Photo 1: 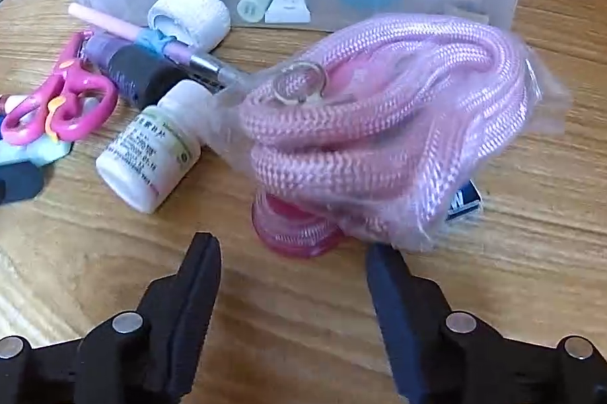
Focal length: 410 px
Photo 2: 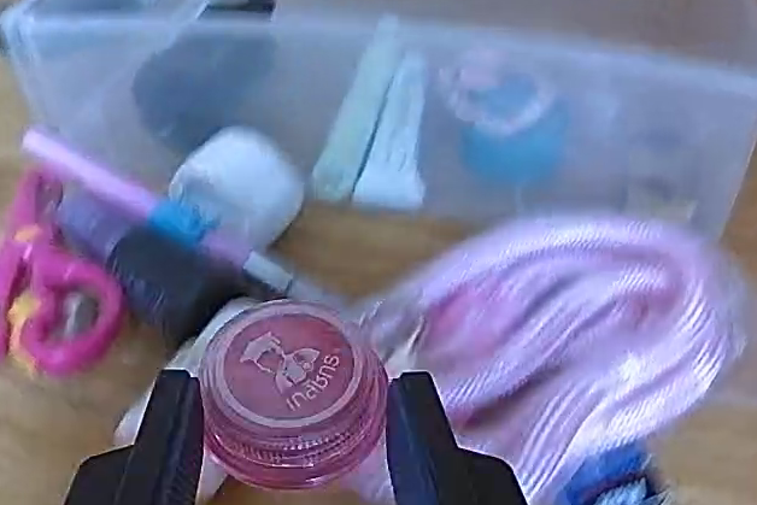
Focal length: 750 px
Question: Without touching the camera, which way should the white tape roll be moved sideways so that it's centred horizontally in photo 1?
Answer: right

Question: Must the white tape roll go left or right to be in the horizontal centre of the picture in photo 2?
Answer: right

